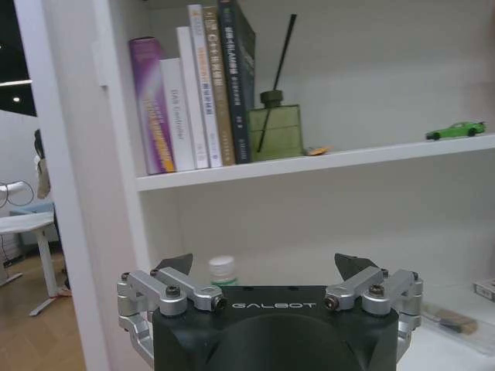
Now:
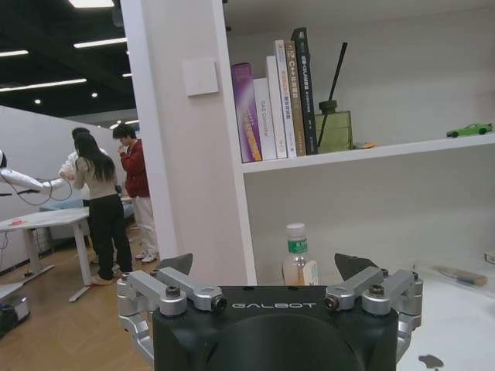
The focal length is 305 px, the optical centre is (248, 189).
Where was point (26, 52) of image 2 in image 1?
out of view
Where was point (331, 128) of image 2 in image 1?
[275, 128]
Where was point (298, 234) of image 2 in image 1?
[226, 273]
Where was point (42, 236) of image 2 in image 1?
[12, 242]
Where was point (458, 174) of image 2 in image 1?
[442, 185]
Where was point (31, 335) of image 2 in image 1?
out of view
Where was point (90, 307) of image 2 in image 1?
[52, 322]
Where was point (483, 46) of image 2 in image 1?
[471, 26]
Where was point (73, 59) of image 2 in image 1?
hidden
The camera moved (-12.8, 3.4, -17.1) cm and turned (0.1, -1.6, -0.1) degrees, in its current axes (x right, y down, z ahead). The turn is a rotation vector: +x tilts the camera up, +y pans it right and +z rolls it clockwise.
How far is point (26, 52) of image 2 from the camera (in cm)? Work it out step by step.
In image 1: out of view, so can't triangulate
Estimated depth: about 535.8 cm
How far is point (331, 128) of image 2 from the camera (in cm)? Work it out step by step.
In image 1: (275, 128)
Lens distortion: small
Without the rotation = (275, 128) rotated by (-0.1, 1.6, 0.1) degrees = (284, 128)
Parallax in x = 284 - 331 = -47 px
Pixels from centre = 284 - 248 = 36 px
Depth = (focal length * move right - pixels from centre * move ahead) / parallax = (305 * (-12.8) - 36 * (-17.1)) / (-47) = (-3904 - (-615.6)) / (-47) = -3288.4 / (-47) = 70.0 cm
